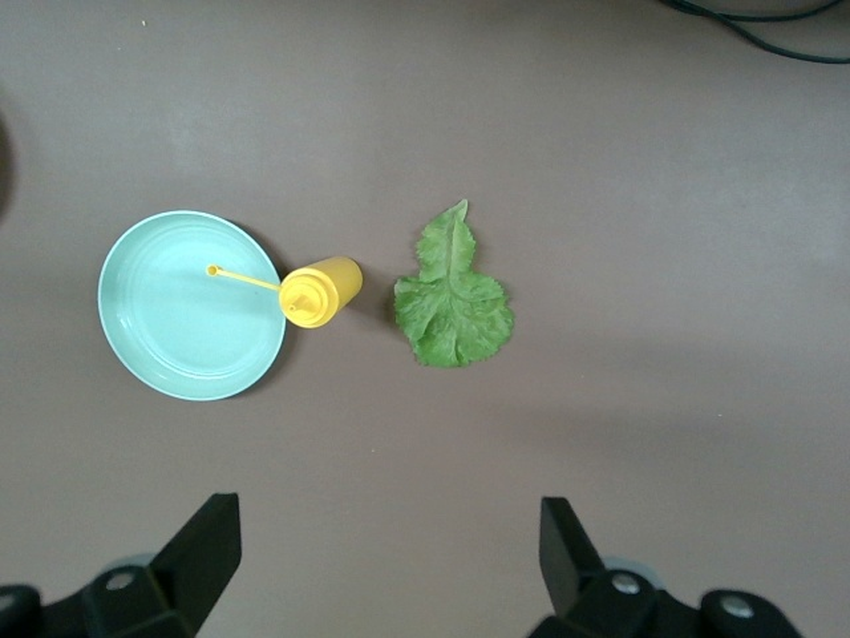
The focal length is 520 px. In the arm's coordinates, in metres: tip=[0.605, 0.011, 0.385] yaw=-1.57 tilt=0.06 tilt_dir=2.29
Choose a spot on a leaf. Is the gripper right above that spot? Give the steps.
Leaf: at (453, 313)
Where the gripper would land: (431, 321)
Gap right in the image ~ 0.023 m
Gap up in the image ~ 0.009 m
Image right, in the arm's axes = (cos(yaw), sin(yaw)) = (cos(-1.57), sin(-1.57)) = (0.001, -1.000)
Image up, in the arm's axes = (-sin(yaw), cos(yaw)) = (1.000, 0.001)
Move = gap right * image right + gap up * image up = 0.023 * (0.001, -1.000) + 0.009 * (1.000, 0.001) = (0.009, -0.023) m
Goal = tip + move = (0.605, 0.011) + (0.009, -0.023) = (0.614, -0.012) m
Distance to move = sqrt(0.009**2 + (-0.023)**2) = 0.025 m
Lined up (within 0.02 m)? 0.025 >= 0.02, so no
